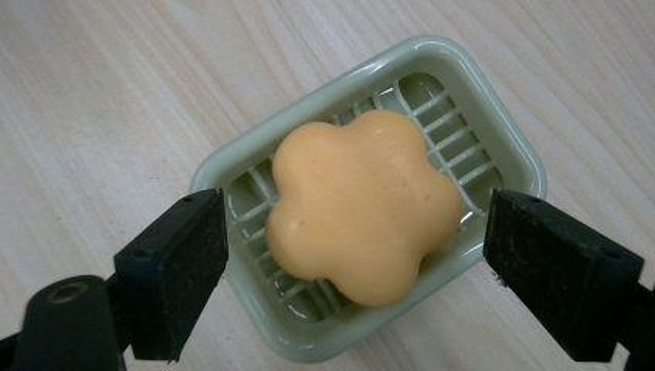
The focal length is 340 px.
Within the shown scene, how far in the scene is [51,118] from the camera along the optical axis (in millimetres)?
153

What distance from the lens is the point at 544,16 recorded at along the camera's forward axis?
16.9cm

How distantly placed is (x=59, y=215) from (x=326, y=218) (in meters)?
0.128

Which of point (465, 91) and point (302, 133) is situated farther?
point (465, 91)

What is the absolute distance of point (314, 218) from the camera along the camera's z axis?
0.103m

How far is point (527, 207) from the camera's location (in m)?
0.080

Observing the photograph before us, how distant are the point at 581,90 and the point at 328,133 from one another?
14.2cm

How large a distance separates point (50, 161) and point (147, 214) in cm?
5.1

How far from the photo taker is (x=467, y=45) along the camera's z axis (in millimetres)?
165

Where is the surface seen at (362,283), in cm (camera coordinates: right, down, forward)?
(1.1, 3.0, 10.2)

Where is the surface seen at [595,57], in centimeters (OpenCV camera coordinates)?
(13.5, -6.4, 16.7)

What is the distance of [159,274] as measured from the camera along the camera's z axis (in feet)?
0.203

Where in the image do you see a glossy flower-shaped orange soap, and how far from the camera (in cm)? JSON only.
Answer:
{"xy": [363, 204], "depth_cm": 10.3}

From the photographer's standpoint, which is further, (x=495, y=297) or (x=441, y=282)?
(x=495, y=297)

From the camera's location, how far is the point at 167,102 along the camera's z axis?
0.156 meters

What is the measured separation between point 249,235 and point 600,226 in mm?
163

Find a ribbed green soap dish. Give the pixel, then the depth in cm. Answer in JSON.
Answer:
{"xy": [501, 146], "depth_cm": 13.4}

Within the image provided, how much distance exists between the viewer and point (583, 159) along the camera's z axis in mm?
162

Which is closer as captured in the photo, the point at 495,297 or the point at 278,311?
the point at 278,311
